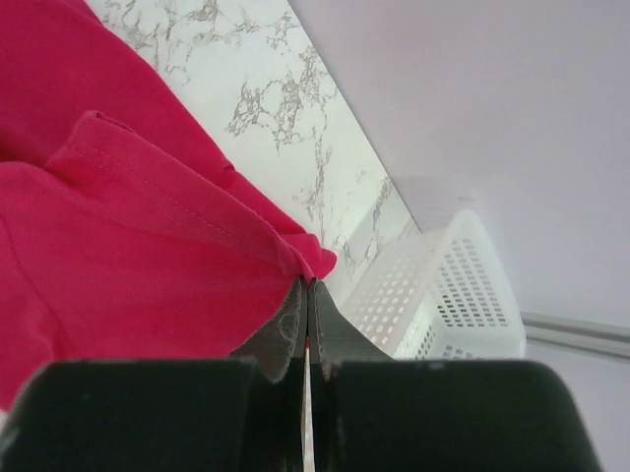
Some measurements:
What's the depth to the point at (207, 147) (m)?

0.298 metres.

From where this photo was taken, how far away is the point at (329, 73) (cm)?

40.0 centimetres.

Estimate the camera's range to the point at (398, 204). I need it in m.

0.478 metres.

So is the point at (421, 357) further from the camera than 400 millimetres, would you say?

Yes.

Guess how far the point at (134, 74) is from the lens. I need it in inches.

10.3 inches.

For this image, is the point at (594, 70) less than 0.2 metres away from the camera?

No.

